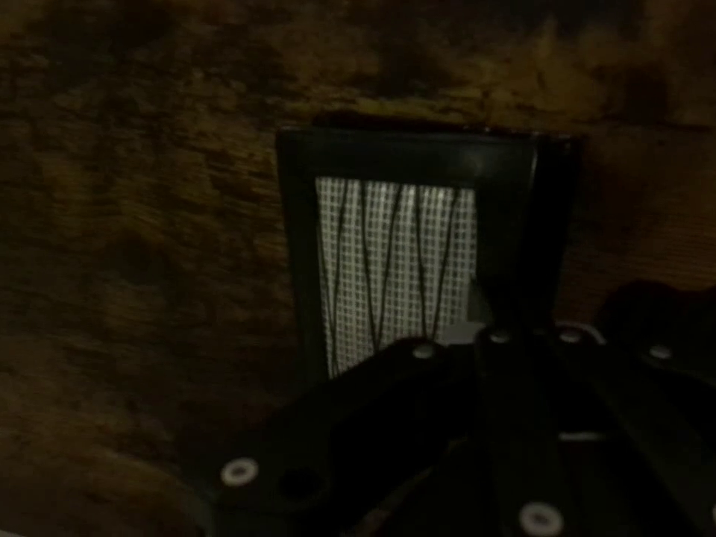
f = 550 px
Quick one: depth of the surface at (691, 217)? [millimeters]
167

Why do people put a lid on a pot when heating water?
A lid keeps the heat in so the water boils faster.

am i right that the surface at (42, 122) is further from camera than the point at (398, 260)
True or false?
True

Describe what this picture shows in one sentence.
A dark gripper reaches over a black-framed object with a pale mesh panel crossed by thin dark lines, resting on a brown wooden surface in dim light.

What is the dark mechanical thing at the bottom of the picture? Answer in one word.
Gripper

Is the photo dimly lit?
Yes, the photo is quite dark.

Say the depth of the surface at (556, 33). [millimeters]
160

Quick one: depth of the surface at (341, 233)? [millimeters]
178

